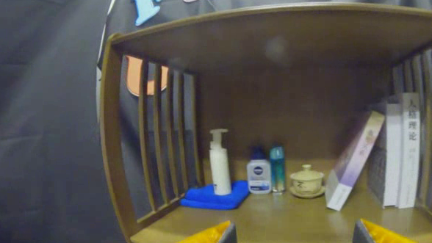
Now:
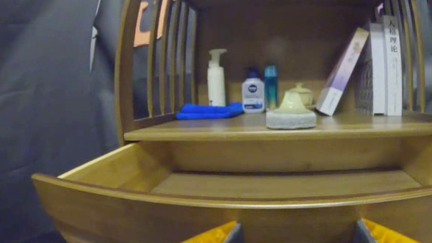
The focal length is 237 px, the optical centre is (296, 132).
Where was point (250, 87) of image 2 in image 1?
[255, 169]
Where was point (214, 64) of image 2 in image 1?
[216, 145]
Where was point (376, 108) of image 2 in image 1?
[387, 200]
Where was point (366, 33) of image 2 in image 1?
[381, 118]
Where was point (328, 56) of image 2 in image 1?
[338, 133]
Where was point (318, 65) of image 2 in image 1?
[328, 142]
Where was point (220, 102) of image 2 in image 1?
[225, 186]
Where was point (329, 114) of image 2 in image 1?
[337, 209]
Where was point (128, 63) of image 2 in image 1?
[119, 170]
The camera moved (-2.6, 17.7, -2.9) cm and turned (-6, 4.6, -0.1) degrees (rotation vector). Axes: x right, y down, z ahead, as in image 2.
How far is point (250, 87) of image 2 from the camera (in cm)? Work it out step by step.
Match in image 1: (255, 169)
Lens distortion: too large to triangulate
Depth ~ 60.6 cm
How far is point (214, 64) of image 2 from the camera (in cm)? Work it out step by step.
Match in image 1: (216, 145)
Lens distortion: too large to triangulate
Depth ~ 55.9 cm
